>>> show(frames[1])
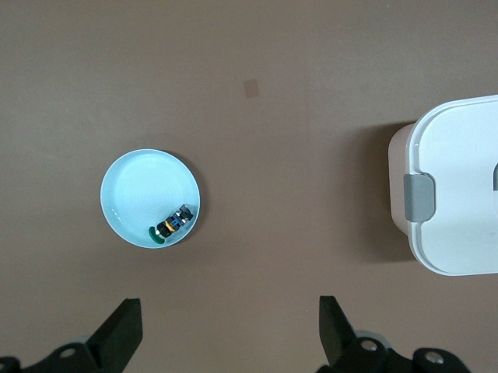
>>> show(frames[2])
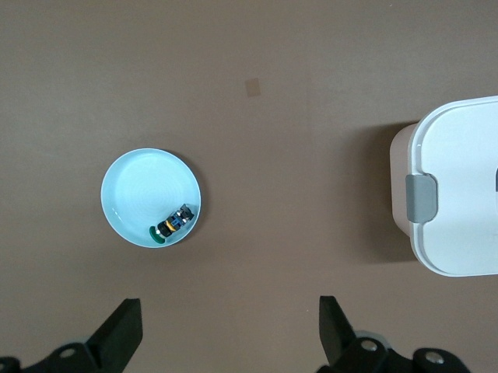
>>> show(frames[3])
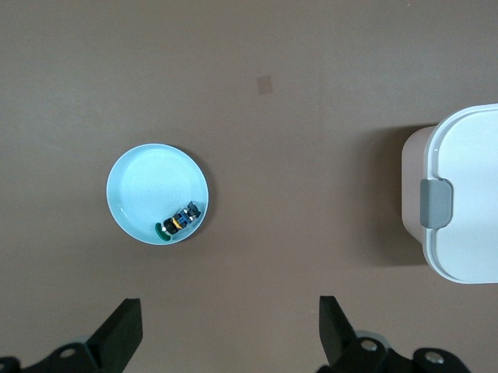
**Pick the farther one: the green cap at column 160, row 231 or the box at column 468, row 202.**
green cap

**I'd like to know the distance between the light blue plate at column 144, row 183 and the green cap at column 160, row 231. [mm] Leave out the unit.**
96

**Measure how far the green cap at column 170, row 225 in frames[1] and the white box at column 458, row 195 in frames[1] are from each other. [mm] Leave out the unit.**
440

